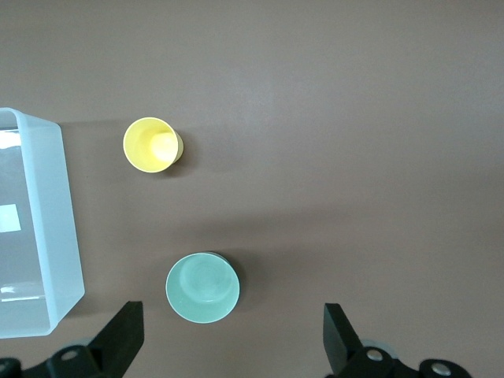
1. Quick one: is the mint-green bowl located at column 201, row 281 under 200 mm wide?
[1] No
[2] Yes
[2] Yes
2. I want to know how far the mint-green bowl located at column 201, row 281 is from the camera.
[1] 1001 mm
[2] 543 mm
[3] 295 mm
[2] 543 mm
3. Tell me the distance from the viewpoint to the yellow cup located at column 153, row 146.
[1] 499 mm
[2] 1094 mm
[1] 499 mm
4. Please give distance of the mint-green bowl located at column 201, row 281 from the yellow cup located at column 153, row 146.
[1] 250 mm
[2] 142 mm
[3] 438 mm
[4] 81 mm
[1] 250 mm
